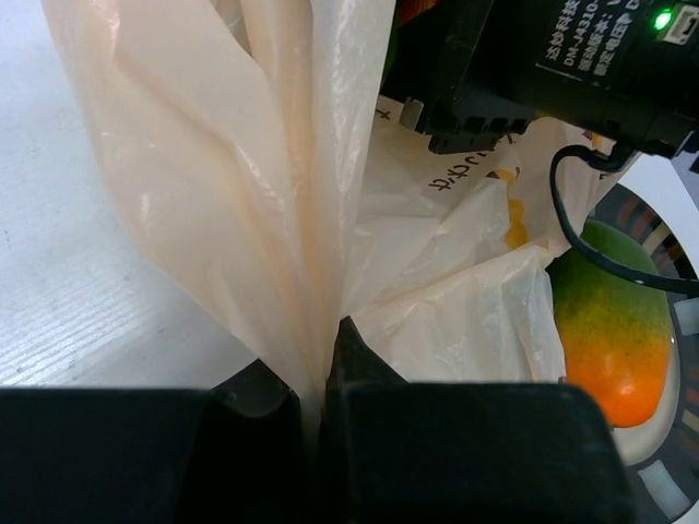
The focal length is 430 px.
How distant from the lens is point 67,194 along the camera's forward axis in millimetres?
173

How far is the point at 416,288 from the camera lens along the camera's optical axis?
7.67 inches

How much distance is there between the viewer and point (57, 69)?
0.599 ft

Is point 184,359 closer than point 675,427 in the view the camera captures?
Yes

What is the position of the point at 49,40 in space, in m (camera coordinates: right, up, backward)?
(-0.129, 0.099, -0.184)

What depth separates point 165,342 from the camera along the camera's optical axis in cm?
17.6

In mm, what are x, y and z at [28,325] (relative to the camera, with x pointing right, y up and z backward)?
(-117, -21, -156)

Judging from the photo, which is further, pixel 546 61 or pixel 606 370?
pixel 606 370

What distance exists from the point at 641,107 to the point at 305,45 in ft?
0.31

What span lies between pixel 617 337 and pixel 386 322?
0.13 metres

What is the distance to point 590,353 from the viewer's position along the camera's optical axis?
0.22 m

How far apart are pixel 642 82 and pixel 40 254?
8.06 inches

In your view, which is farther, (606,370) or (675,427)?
(675,427)

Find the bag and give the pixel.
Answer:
[218, 164]

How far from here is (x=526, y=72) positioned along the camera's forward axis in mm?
122

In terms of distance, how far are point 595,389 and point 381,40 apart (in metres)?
0.20

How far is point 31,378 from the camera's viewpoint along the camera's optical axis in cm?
15.3

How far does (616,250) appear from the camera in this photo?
0.830 feet
